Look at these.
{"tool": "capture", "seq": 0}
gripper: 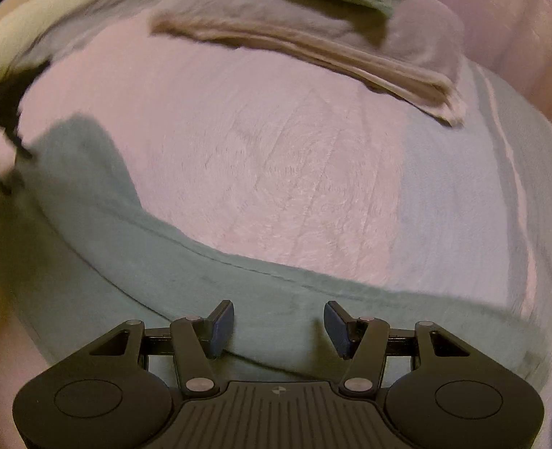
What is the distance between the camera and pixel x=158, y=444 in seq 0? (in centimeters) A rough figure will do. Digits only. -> 3
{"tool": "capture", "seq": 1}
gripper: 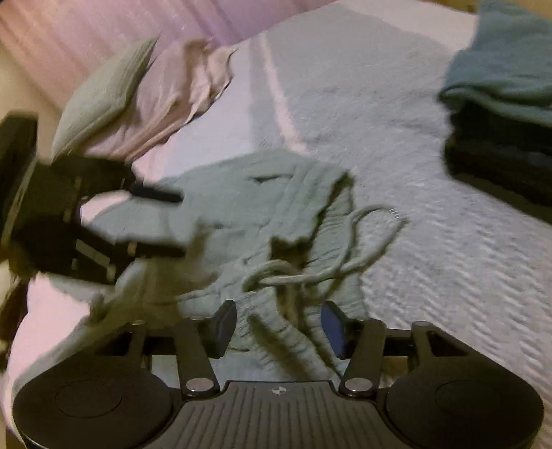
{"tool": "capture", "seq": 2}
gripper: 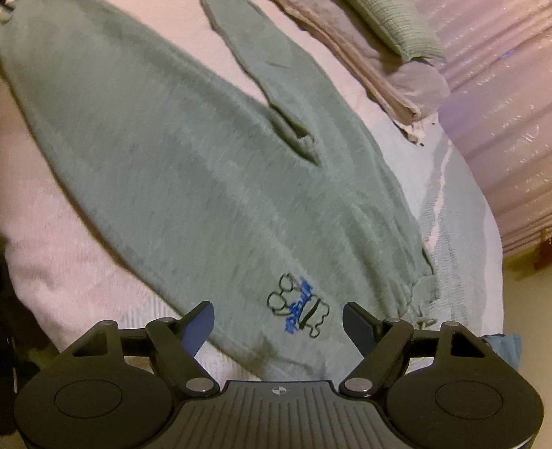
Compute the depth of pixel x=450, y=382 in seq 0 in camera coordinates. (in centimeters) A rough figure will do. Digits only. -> 5
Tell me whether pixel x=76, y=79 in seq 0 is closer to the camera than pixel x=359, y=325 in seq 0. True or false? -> false
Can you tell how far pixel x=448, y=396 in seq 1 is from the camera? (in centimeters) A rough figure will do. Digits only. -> 4
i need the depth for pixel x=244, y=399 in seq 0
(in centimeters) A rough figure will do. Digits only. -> 5
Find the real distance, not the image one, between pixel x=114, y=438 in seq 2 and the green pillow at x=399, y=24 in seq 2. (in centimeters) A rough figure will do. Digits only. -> 86
